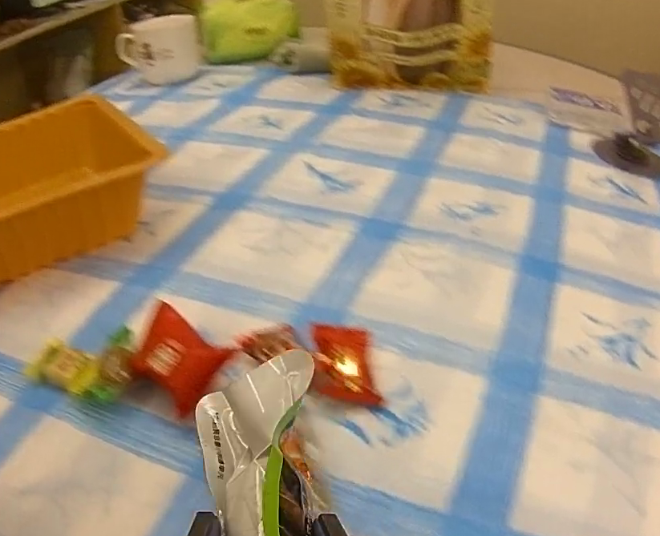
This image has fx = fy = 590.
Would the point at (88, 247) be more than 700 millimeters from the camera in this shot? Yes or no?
No.
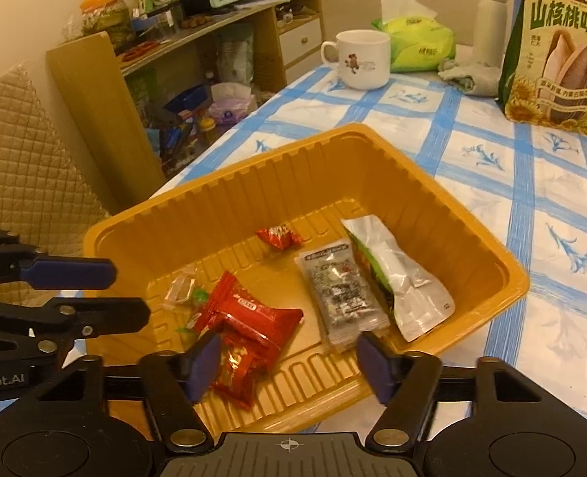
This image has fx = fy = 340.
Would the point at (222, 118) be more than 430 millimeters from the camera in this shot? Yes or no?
Yes.
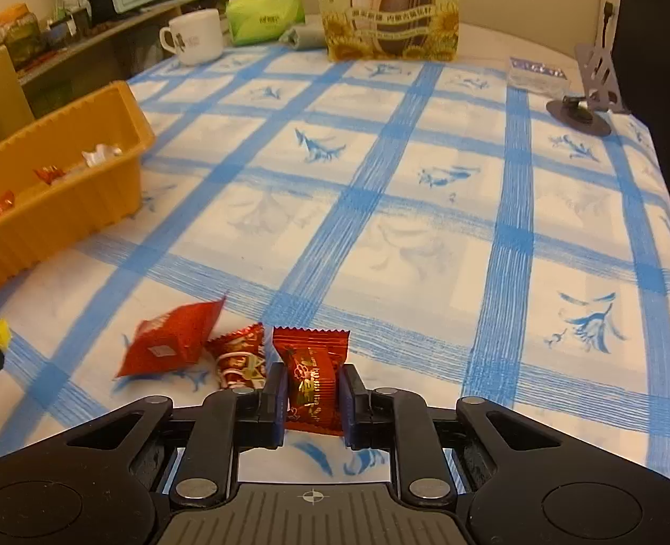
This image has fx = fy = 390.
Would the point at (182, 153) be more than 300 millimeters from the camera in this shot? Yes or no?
Yes.
